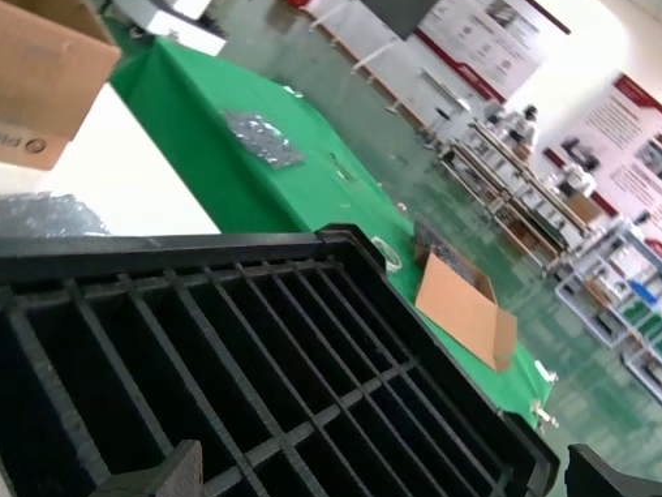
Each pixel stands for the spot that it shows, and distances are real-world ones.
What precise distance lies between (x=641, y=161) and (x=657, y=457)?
123.27 inches

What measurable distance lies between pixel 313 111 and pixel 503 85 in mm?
5128

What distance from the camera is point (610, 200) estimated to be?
18.361 feet

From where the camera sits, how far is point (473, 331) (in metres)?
1.16

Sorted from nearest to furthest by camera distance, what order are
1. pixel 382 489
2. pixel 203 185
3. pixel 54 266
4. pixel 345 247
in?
pixel 54 266, pixel 382 489, pixel 345 247, pixel 203 185

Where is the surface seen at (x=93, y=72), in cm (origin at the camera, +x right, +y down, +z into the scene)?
(-24.1, -17.9, 52.1)

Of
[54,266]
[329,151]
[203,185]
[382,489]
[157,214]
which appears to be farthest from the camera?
[329,151]

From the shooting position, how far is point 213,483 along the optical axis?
0.28m

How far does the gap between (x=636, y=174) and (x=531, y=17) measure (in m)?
2.21

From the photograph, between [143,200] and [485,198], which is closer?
[143,200]

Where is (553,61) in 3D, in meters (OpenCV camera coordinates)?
(2.616, -2.195, 5.824)

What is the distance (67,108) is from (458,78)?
6.32 m

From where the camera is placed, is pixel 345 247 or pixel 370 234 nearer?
pixel 345 247

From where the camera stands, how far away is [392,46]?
6522 mm

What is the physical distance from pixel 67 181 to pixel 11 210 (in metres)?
0.10

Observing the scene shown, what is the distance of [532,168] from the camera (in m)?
5.92

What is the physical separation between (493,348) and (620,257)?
5.11 meters

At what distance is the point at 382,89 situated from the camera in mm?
6665

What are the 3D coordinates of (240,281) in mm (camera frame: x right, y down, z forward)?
(-78, 28, 446)

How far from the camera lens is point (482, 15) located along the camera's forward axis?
6.10 metres

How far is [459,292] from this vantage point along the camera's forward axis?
1.21m

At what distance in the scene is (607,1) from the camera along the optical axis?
5.68 meters
